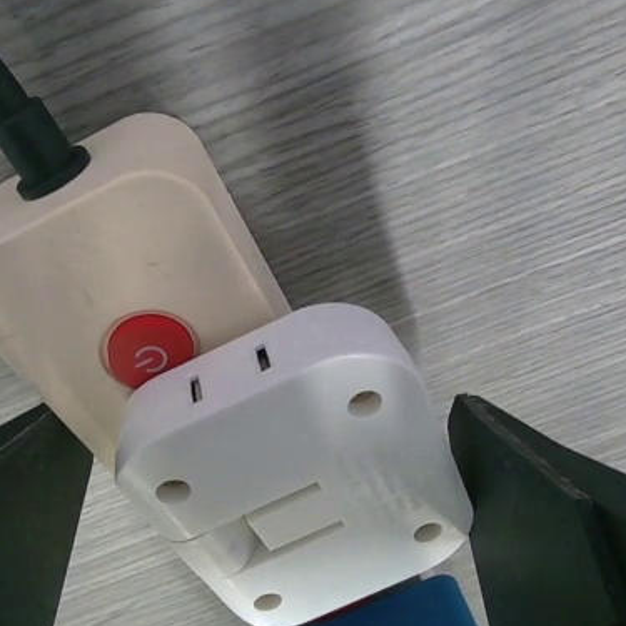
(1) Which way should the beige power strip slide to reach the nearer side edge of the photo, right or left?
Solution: left
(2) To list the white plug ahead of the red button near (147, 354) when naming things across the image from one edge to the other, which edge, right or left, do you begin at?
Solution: right
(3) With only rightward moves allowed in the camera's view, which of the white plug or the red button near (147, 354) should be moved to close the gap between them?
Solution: the red button
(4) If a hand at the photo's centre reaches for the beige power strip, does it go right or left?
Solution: left
